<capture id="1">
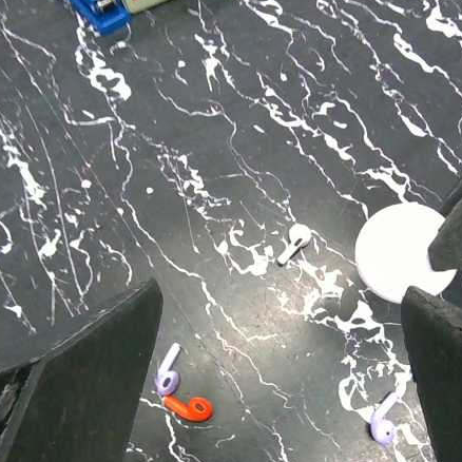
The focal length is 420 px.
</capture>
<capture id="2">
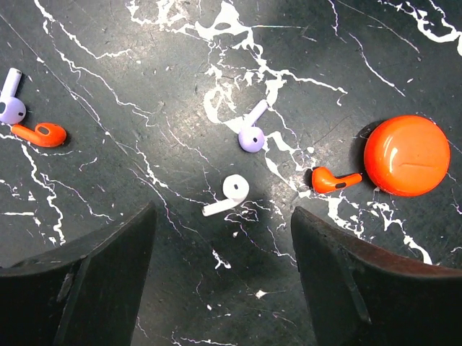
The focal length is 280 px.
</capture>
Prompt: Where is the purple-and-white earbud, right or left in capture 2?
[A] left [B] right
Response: [A] left

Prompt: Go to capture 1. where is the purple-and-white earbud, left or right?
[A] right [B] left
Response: [A] right

